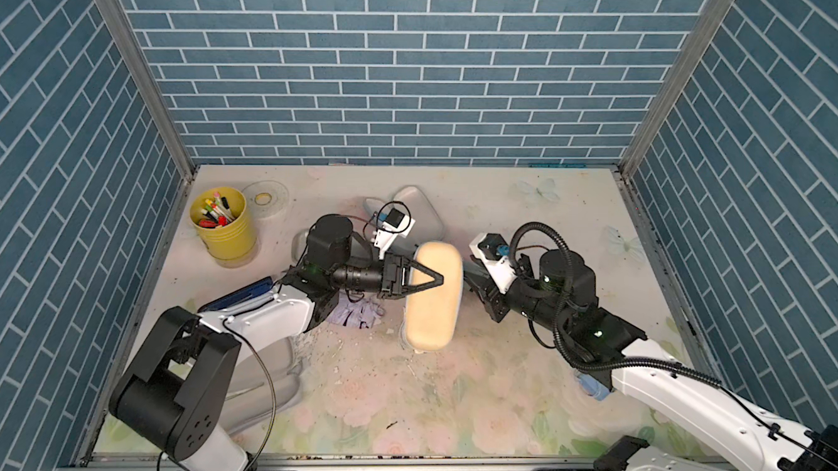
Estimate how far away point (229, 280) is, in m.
1.022
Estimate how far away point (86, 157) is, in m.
0.860
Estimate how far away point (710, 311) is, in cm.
97.0
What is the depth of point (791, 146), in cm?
76.9
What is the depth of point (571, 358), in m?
0.591
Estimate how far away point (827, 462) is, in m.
0.419
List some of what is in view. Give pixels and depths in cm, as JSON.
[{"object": "clear tape roll", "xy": [264, 199], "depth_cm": 116.8}]
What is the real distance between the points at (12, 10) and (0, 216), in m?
0.309
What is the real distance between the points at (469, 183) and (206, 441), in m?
0.887
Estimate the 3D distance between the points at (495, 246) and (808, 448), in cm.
37.2
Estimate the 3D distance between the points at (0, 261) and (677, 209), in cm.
129.9
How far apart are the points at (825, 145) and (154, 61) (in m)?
1.251
